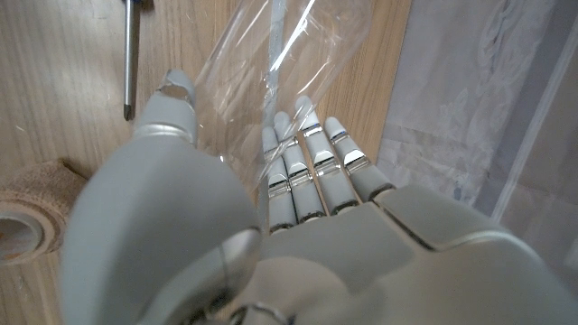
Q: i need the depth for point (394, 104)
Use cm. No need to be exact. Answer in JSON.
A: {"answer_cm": 39}
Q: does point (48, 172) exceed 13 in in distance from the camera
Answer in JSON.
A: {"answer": false}
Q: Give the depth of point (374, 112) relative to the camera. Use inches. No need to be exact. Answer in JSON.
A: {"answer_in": 15}
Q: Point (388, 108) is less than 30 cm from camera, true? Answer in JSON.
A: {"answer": false}
